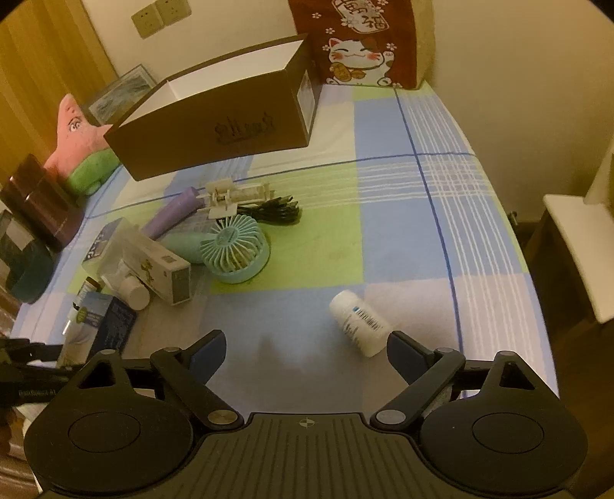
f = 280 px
Which of the two, the brown open box near x=215, y=126 or the checked tablecloth near x=403, y=238, is further from the camera? Answer: brown open box
Which of the two, the teal handheld fan near x=234, y=249 or the spot at x=286, y=58, is further from the camera? Answer: spot at x=286, y=58
Which of the two, the spot at x=304, y=384 or the spot at x=203, y=150, is further from the camera? Answer: spot at x=203, y=150
Which of the two, the spot at x=469, y=325 or the spot at x=422, y=106, is further from the camera? Answer: spot at x=422, y=106
Which of the two, the white pill bottle near x=358, y=322 or the spot at x=241, y=195, is further from the camera? Answer: spot at x=241, y=195
Find the depth of the spot at x=493, y=423. Report lengths in inches. Number only. Answer: 1.9
Can you measure the checked tablecloth near x=403, y=238 to the spot at x=422, y=106, in inches? Number only. Answer: 11.1
